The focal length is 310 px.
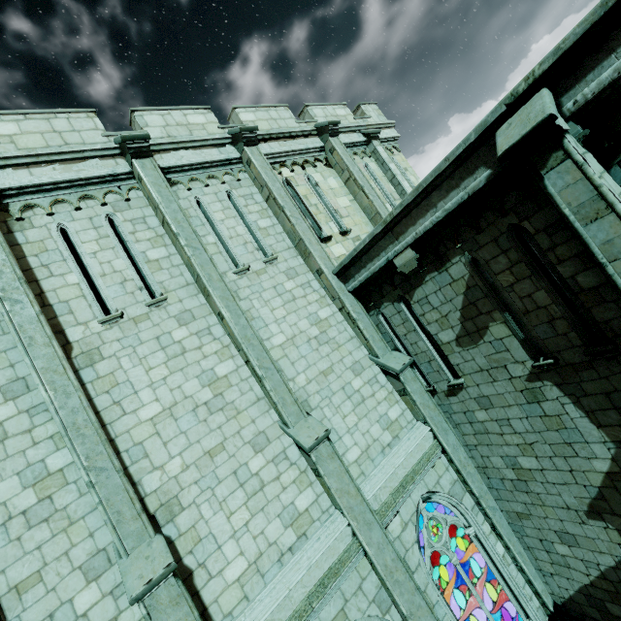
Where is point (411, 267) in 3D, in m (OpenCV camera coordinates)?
(2.32, -0.99, 7.11)

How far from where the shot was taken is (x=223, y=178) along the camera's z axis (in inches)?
366

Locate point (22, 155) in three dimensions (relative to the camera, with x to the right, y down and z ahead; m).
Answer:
(-6.23, -3.35, 6.72)

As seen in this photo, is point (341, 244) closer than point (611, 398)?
No

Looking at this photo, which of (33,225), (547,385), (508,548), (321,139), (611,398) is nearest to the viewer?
(611,398)

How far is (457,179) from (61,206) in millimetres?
8417

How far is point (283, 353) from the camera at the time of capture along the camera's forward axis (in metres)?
7.79

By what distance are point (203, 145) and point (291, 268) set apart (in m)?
4.42

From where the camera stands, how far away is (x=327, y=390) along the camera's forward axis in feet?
25.6

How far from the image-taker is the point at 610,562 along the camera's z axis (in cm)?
625

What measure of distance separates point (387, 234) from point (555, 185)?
3255 millimetres

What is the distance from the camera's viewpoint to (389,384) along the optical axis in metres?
8.62

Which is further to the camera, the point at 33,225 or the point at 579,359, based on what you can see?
the point at 33,225

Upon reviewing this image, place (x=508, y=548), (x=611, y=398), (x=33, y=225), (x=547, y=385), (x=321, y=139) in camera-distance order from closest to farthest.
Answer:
1. (x=611, y=398)
2. (x=547, y=385)
3. (x=33, y=225)
4. (x=508, y=548)
5. (x=321, y=139)

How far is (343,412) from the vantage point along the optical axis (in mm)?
7703

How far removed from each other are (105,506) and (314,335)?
17.8 ft

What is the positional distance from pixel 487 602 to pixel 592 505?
3870 mm

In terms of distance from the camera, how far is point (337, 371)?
8164 mm

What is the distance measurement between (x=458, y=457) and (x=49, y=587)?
8.45 metres

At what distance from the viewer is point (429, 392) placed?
27.6 ft

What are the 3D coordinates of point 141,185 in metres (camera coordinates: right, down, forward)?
(-4.28, -3.15, 7.85)

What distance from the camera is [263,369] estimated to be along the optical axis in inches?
276
